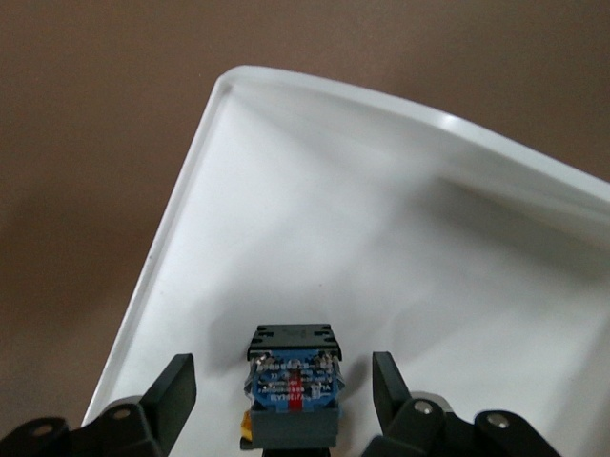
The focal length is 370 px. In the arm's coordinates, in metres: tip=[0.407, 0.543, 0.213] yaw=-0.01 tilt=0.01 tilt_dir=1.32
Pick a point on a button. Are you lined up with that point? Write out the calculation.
Button: at (291, 385)
Going straight down, the gripper lands at: (283, 364)
Error right in the image ≈ 0.005 m
Error up in the image ≈ 0.012 m (measured in the arm's xy plane; from this camera angle, the point appears below the landing spot)
Image right, in the arm's axes = (cos(yaw), sin(yaw)) = (cos(-0.01), sin(-0.01)) = (1.000, -0.010)
Image up, in the arm's axes = (-sin(yaw), cos(yaw)) = (0.010, 1.000)
Move = error right * image right + error up * image up = 0.005 * (1.000, -0.010) + 0.012 * (0.010, 1.000) = (0.005, 0.012) m
Target = tip + move = (0.407, 0.543) + (0.005, 0.012) = (0.412, 0.555) m
Length of the move = sqrt(0.005^2 + 0.012^2) = 0.013 m
Lined up (within 0.02 m)? 0.013 < 0.02, so yes
